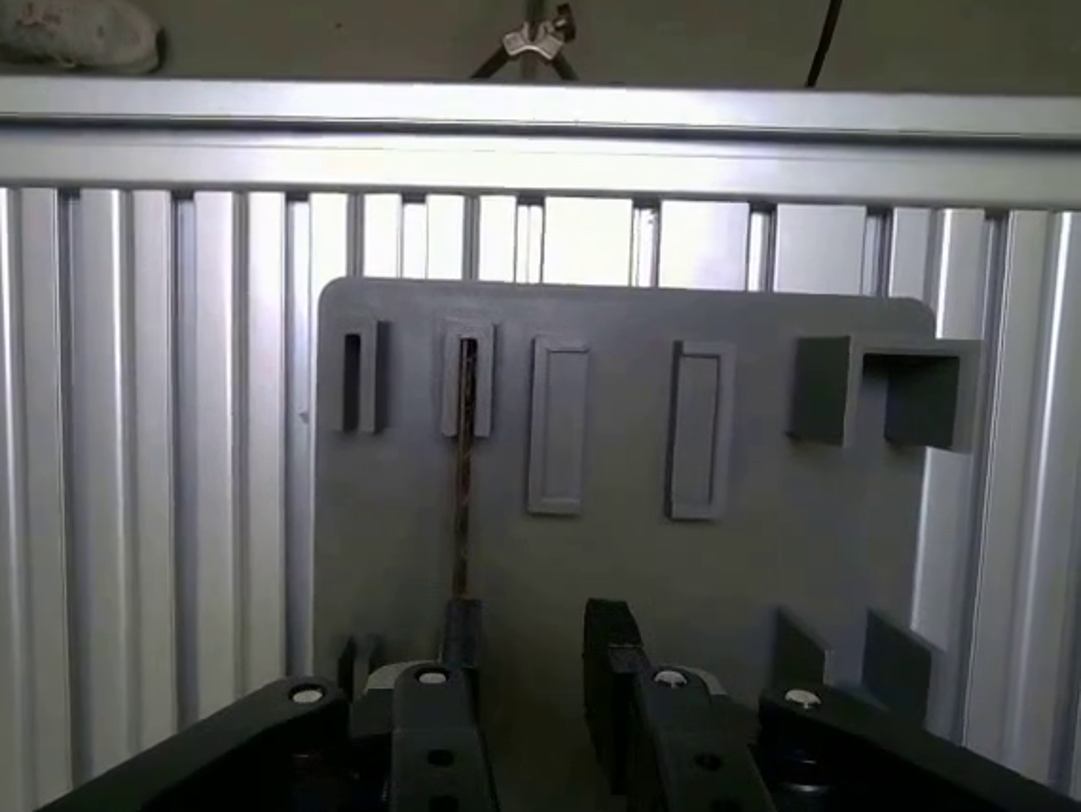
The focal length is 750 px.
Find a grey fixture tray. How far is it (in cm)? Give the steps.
Position in the image: (704, 458)
Endpoints: (315, 542), (912, 564)
Size in the image = √((912 − 315)² + (564 − 542)²) = 597 px
Actual size ≈ 20.6 cm
Depth = focal length × actual size / size in the image = 750 × 20.6 / 597 = 25.9 cm
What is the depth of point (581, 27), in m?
0.978
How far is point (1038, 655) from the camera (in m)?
0.263
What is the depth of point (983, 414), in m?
0.257
